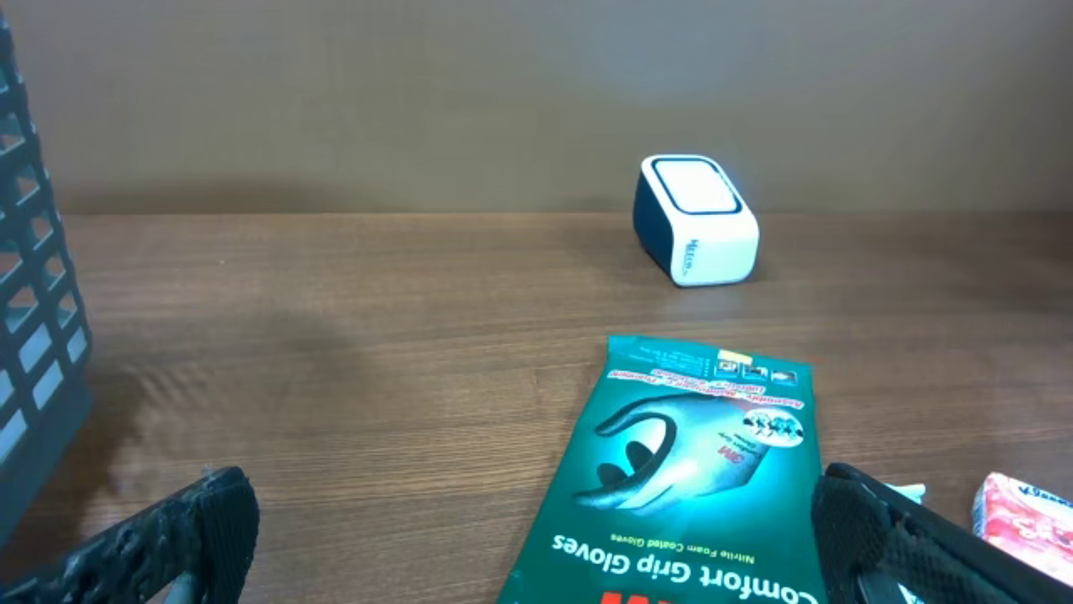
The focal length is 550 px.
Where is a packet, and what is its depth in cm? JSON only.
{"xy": [673, 525], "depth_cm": 25.6}
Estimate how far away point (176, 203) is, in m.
0.550
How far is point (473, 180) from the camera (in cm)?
59.2
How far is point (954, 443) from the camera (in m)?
0.352
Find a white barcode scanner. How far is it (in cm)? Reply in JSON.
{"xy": [694, 220], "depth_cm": 47.9}
